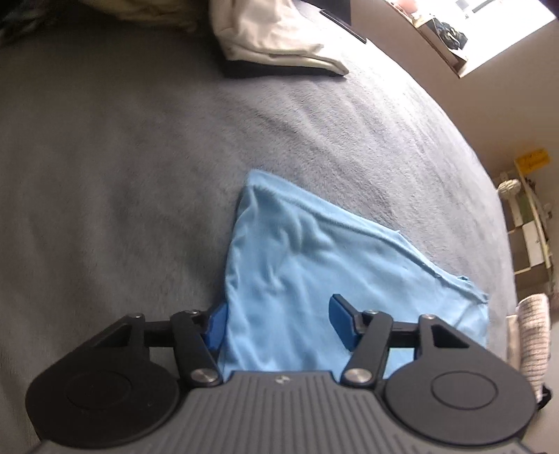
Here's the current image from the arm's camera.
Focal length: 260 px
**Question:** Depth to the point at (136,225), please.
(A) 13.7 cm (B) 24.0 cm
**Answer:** A

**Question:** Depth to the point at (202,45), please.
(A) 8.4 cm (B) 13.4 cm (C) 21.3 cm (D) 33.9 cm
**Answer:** C

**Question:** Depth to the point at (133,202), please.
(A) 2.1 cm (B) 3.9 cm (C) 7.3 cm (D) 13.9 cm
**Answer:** D

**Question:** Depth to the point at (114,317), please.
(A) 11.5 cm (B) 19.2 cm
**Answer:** A

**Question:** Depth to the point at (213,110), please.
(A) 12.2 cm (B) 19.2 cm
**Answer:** B

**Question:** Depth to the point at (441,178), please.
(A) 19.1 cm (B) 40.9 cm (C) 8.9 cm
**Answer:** B

